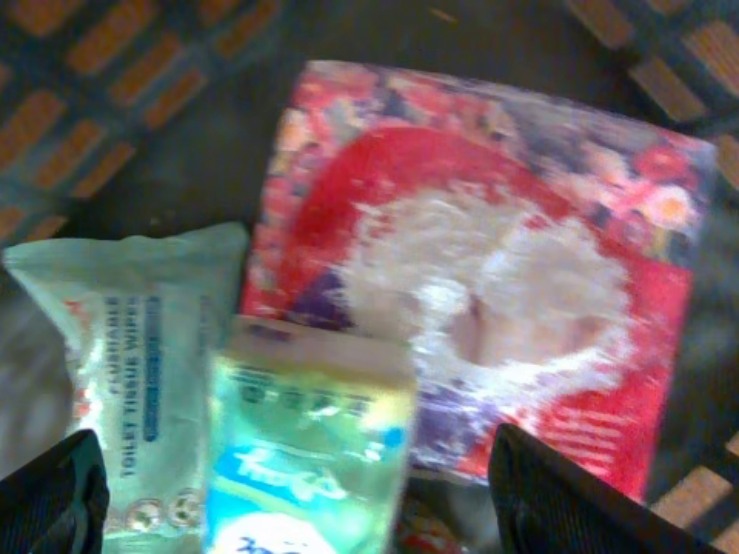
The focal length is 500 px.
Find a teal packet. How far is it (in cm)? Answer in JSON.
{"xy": [314, 387], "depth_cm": 11.8}
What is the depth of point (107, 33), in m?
0.13
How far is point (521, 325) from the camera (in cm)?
13.9
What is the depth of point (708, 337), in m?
0.20
